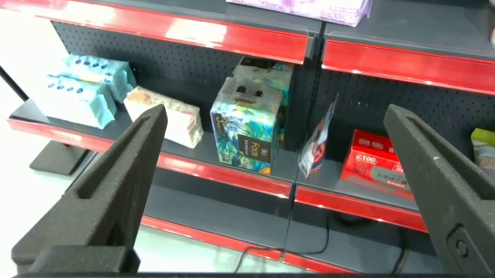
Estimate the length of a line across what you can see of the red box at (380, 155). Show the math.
Actual span ≈ 10.4 cm
Edges: (376, 181), (384, 136)
Span in the image = √((384 - 376)² + (181 - 136)²) = 46 px
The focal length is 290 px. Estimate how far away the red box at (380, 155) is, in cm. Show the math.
Distance from the camera = focal length × actual span / span in the image = 290 × 10.4 / 46 = 65.6 cm
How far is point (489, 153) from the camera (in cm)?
68.5
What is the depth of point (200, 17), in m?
0.410
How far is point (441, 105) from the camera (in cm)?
72.5
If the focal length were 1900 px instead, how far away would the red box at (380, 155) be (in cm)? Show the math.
Distance from the camera = focal length × actual span / span in the image = 1900 × 10.4 / 46 = 429.6 cm
